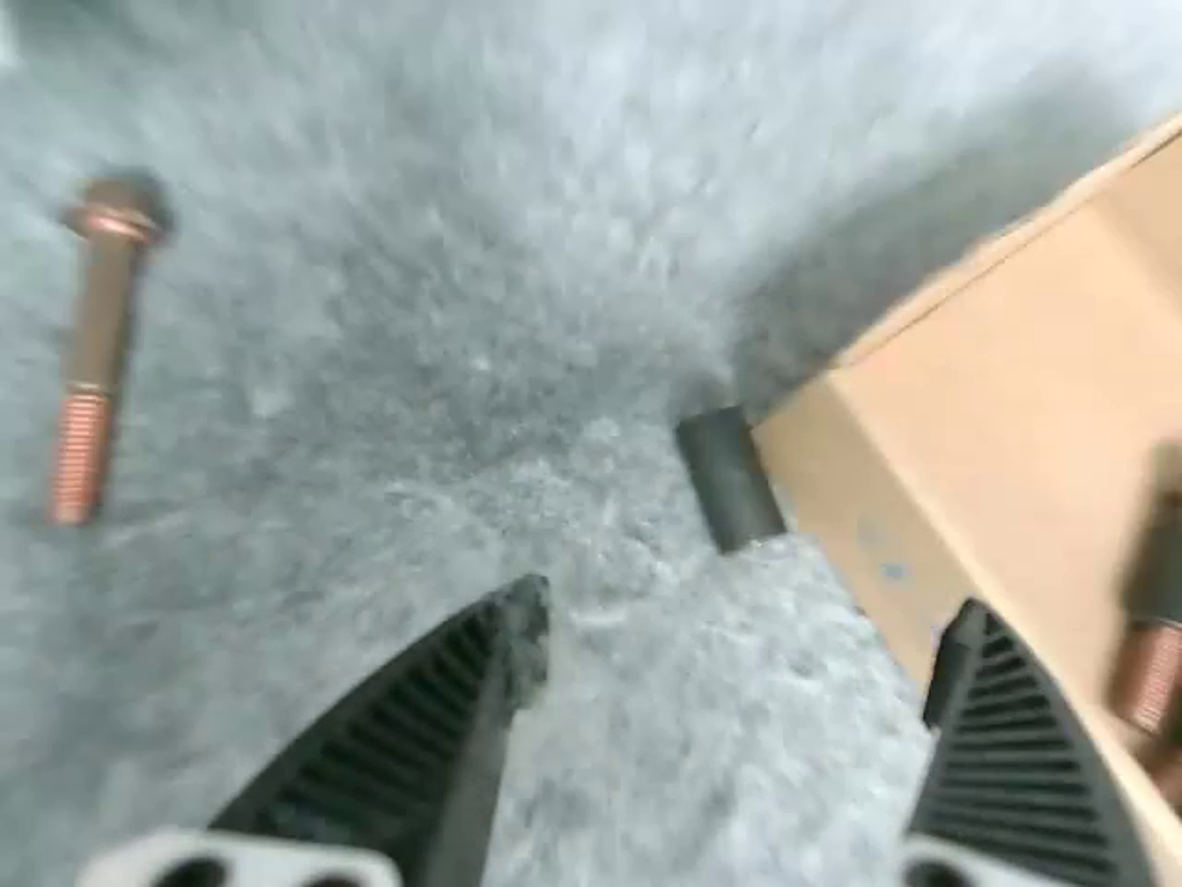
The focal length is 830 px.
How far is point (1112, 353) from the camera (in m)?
0.253
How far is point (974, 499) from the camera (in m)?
0.230
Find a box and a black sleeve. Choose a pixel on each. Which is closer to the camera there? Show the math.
Box: pixel (961, 446), depth ≈ 23.3 cm
Black sleeve: pixel (728, 479), depth ≈ 20.2 cm
Comparison: 20.2 < 23.3
Answer: black sleeve
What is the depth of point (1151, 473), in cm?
24.5
